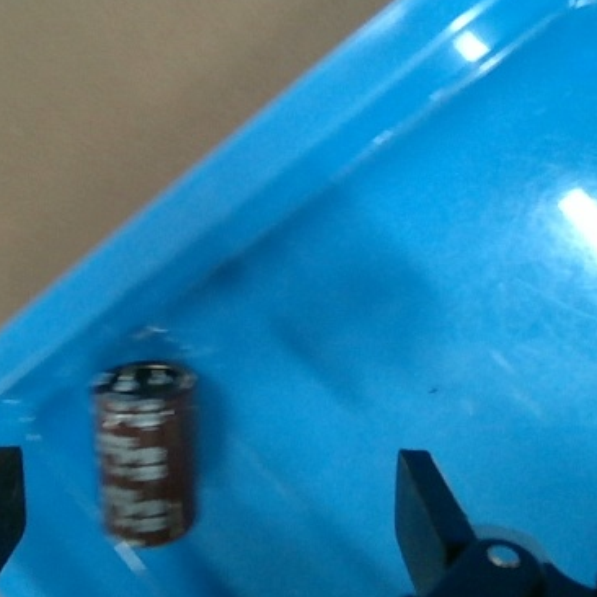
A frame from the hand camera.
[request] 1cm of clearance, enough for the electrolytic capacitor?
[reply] No
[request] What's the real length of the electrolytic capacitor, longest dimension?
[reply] 5.0cm
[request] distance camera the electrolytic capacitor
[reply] 16.9cm
